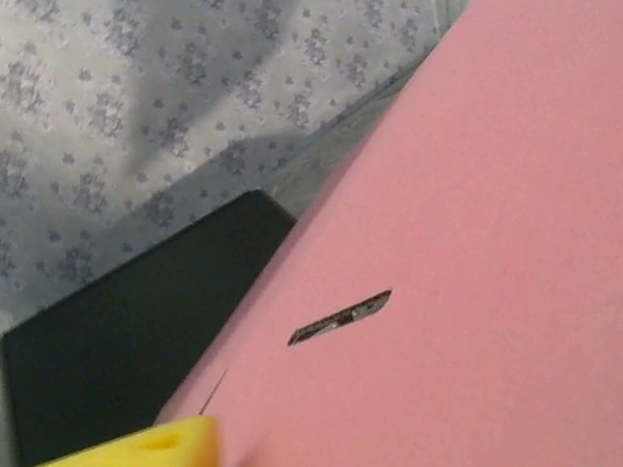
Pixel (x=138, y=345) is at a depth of 44.3cm.
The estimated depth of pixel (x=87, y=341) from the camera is 46.2cm.
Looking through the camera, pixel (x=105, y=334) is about 46.4cm away.
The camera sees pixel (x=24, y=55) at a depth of 51.4cm.
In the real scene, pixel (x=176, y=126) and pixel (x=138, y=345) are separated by 29.2cm, point to point.
